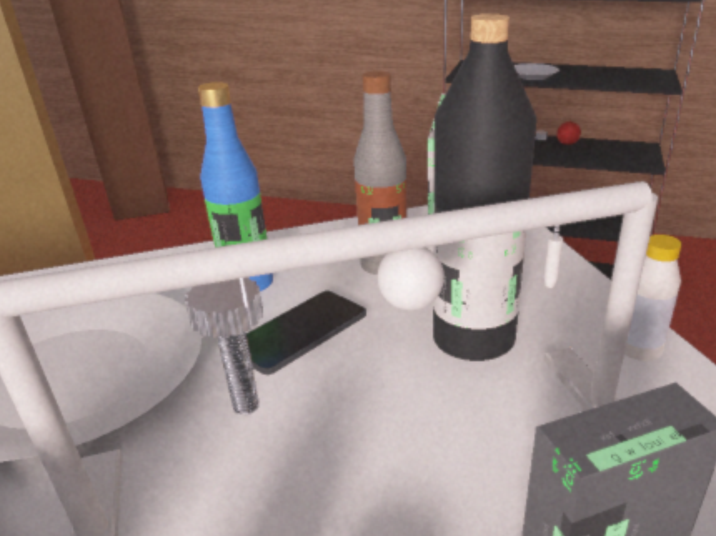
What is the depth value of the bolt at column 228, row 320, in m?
0.418 m
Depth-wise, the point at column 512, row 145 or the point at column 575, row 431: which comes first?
The point at column 575, row 431
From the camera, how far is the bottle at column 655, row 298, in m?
0.579 m
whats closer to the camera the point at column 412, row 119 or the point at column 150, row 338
The point at column 150, row 338
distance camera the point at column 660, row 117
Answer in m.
2.529 m
